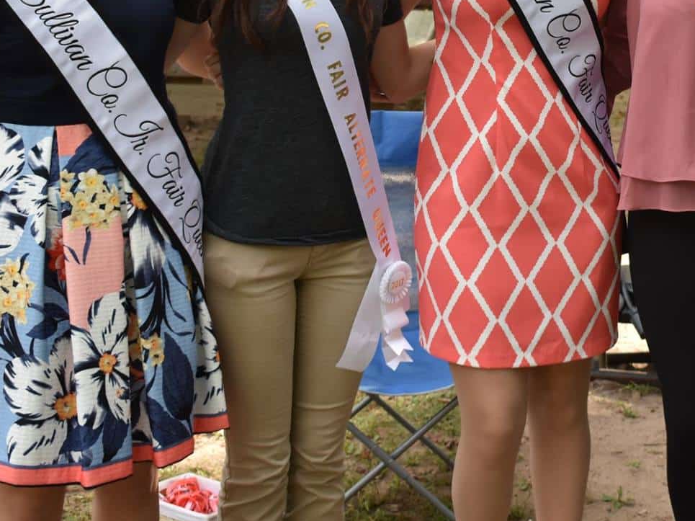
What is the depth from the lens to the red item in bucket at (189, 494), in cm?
340.0
